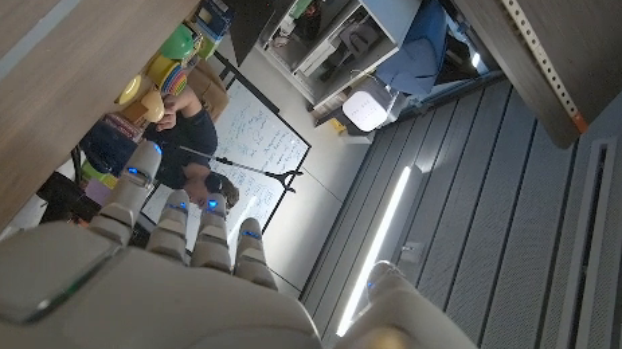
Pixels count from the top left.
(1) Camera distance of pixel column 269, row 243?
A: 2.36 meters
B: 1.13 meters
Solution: A
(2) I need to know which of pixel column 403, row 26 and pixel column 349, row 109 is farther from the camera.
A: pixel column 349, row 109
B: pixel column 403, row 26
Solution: A
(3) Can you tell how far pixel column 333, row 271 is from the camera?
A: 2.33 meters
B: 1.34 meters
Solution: A
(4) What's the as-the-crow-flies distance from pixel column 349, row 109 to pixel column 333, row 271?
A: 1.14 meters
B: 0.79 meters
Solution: A
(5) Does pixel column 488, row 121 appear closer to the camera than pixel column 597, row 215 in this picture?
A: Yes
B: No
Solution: B
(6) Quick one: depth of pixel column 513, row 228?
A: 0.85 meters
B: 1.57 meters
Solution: B
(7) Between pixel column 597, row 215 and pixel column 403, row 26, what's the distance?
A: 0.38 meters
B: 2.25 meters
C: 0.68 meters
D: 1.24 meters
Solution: D
